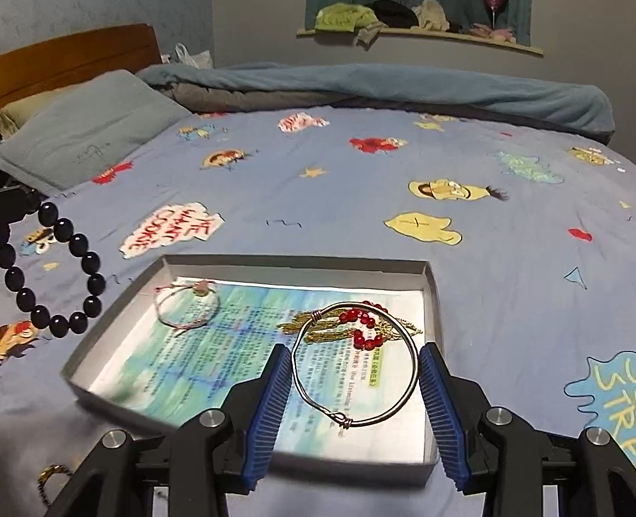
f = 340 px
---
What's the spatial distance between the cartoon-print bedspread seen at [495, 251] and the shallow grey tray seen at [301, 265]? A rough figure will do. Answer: It's about 22 centimetres.
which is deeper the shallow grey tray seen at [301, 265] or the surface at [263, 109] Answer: The surface at [263, 109] is deeper.
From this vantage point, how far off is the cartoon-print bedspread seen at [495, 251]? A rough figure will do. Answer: I'd say 36 centimetres.
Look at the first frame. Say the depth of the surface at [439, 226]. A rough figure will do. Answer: Roughly 41 centimetres.
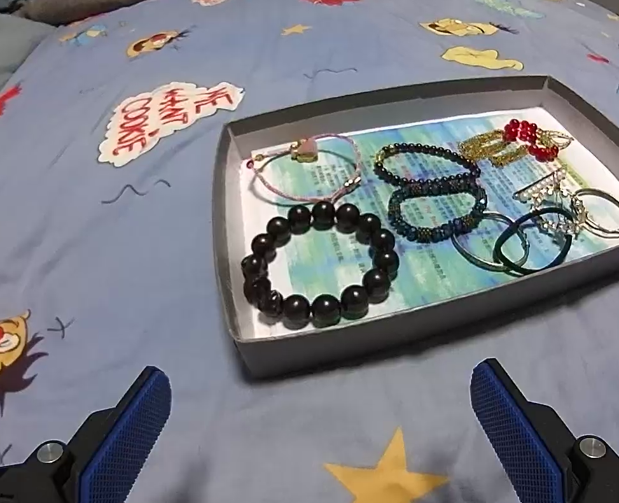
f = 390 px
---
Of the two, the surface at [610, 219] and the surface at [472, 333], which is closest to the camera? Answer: Closer: the surface at [472, 333]
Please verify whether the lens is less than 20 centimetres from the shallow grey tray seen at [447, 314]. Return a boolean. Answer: true
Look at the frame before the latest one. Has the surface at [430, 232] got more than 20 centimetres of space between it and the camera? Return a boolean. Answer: true
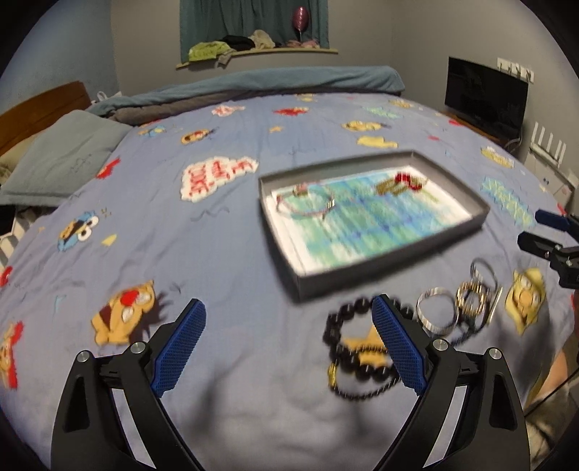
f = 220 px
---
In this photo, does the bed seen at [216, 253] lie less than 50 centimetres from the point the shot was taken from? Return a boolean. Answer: true
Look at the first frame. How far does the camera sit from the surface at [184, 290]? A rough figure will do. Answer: It's 36 centimetres away.
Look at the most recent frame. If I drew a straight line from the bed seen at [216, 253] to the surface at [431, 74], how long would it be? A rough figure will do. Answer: It comes to 227 centimetres.
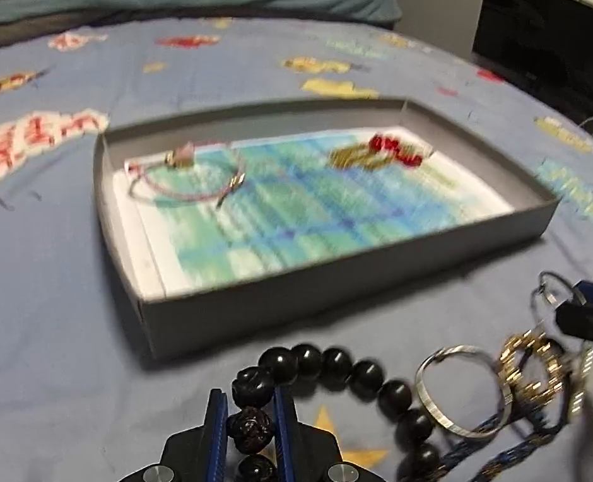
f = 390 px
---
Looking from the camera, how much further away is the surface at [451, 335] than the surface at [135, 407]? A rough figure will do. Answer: About 5 centimetres further away.
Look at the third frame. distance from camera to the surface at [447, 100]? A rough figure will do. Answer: I'd estimate 116 centimetres.
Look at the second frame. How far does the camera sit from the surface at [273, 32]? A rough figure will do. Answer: I'd say 51 centimetres.
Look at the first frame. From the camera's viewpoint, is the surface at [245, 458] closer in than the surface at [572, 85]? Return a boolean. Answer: true
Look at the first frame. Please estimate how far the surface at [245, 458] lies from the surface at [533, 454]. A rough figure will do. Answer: 7 centimetres
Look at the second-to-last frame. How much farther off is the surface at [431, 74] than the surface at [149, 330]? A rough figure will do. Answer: Around 111 centimetres deeper.
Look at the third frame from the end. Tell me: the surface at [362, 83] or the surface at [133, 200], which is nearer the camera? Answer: Pretty sure it's the surface at [133, 200].
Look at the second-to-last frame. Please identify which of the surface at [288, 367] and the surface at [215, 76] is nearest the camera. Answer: That's the surface at [288, 367].
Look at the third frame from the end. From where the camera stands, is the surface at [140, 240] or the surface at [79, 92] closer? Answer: It looks like the surface at [140, 240] is nearer.
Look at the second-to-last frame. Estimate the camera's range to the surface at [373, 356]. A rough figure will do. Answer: Close to 16 centimetres.
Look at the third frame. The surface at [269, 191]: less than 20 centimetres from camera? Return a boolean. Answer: false
